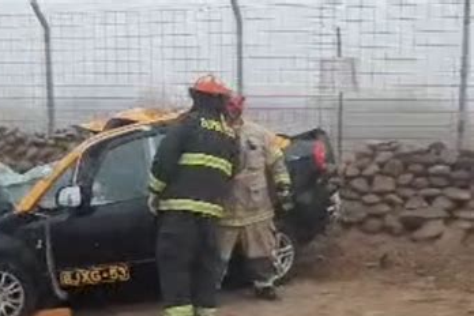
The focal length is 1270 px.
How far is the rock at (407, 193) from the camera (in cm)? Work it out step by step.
Edges: (395, 190), (416, 192)
Real size ≈ 19.7 cm
Size in the image = √((416 − 395)² + (192 − 190)²) = 21 px
Distance = focal length × real size ÷ size in the image = 1270 × 19.7 ÷ 21 = 1191.4 cm
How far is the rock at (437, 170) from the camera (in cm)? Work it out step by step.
Edges: (427, 169), (451, 169)
Real size ≈ 22.2 cm
Size in the image = 451 − 427 = 24 px
Distance = focal length × real size ÷ size in the image = 1270 × 22.2 ÷ 24 = 1174.8 cm
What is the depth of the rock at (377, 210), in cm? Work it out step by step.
Edges: (366, 211), (391, 208)
Real size ≈ 24.0 cm
Size in the image = √((391 − 366)² + (211 − 208)²) = 25 px
Distance = focal length × real size ÷ size in the image = 1270 × 24.0 ÷ 25 = 1219.2 cm
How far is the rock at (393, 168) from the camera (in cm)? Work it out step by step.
Edges: (382, 168), (404, 168)
Real size ≈ 21.2 cm
Size in the image = 404 − 382 = 22 px
Distance = focal length × real size ÷ size in the image = 1270 × 21.2 ÷ 22 = 1223.8 cm
